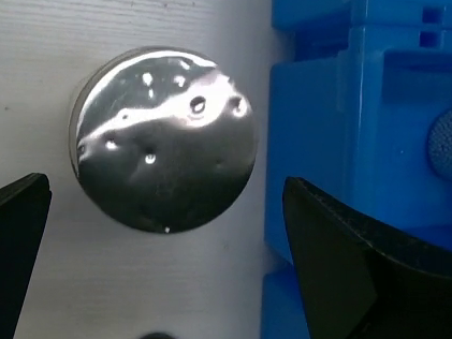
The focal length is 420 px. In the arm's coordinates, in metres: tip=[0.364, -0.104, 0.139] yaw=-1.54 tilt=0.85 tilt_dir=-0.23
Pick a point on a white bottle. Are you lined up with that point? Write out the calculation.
White bottle: at (164, 139)
Spot straight below the gripper: (163, 185)
Gap right in the picture ≈ -0.004 m
Gap up in the picture ≈ 0.017 m
Picture right, in the arm's axes = (cos(yaw), sin(yaw)) = (cos(-1.54), sin(-1.54)) = (0.031, -1.000)
Picture up, in the arm's axes = (-sin(yaw), cos(yaw)) = (1.000, 0.031)
Move = gap right × picture right + gap up × picture up = -0.004 × (0.031, -1.000) + 0.017 × (1.000, 0.031) = (0.017, 0.005) m
Target = tip + move = (0.364, -0.104) + (0.017, 0.005) = (0.381, -0.099) m
Length of the move = √(0.017² + 0.005²) = 0.018 m
Lined up (within 0.02 m)? 0.018 < 0.02, so yes
